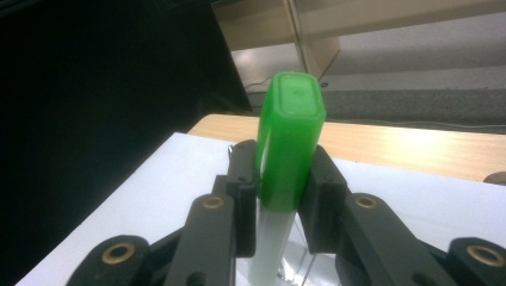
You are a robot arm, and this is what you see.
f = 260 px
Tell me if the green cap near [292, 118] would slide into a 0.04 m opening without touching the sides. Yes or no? yes
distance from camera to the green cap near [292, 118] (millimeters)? I'd say 71 mm.
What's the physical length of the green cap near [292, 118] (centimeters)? About 4.6 cm.
